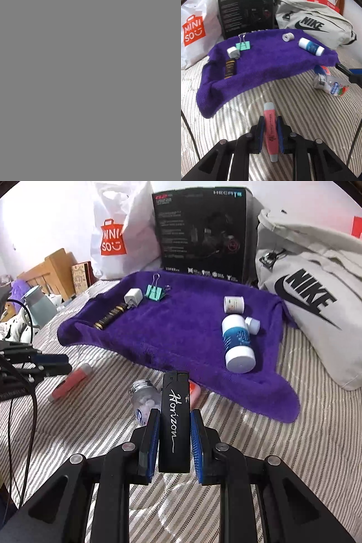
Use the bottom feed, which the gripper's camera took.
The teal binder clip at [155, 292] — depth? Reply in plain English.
It's roughly 12.6 inches from the lens.
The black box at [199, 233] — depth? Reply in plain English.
It's roughly 11.6 inches from the lens.
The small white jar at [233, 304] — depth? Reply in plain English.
It's roughly 10.4 inches from the lens.
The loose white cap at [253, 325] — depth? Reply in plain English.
It's roughly 9.2 inches from the lens.
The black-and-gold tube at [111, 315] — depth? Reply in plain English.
It's roughly 11.8 inches from the lens.
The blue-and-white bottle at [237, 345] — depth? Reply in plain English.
It's roughly 7.6 inches from the lens.
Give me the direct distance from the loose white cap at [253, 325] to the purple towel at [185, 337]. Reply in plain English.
Straight line: 4.1 inches.
